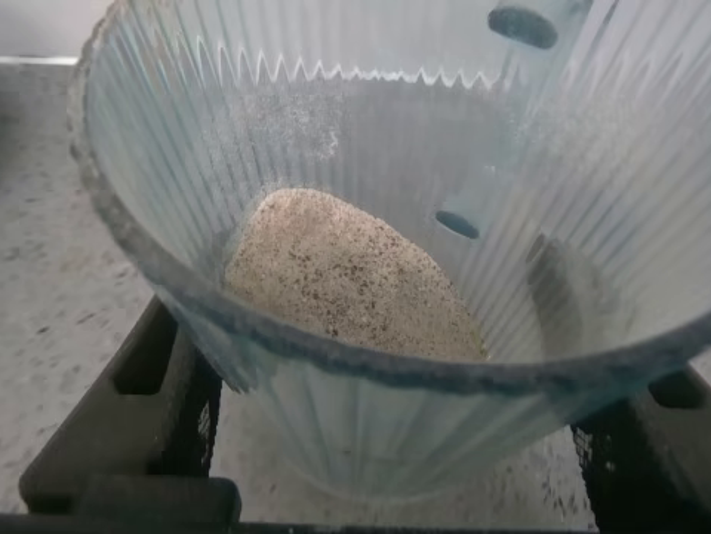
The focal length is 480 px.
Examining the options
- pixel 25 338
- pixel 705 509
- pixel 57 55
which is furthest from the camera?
pixel 57 55

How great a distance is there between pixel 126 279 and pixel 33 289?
0.126ft

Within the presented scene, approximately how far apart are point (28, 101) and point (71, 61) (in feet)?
0.126

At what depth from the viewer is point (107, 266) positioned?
0.213 meters

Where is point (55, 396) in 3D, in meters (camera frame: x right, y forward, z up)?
(-0.116, 0.181, -0.050)

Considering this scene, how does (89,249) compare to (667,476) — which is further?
(89,249)

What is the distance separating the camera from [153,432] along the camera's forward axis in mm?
70

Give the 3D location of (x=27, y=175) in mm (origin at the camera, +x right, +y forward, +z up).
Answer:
(-163, 234, 45)

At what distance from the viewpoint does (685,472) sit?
2.68 inches

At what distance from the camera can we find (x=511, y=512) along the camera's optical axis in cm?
17.8

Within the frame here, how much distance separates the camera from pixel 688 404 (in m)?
0.078

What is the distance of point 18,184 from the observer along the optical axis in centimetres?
23.1

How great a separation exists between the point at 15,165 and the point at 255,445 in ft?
0.613

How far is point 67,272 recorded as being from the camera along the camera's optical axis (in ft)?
0.687

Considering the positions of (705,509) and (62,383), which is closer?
(705,509)

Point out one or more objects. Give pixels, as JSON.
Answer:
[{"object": "cup", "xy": [471, 223]}]

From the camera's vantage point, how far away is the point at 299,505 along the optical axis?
0.563ft

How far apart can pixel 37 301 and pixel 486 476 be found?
0.197 metres
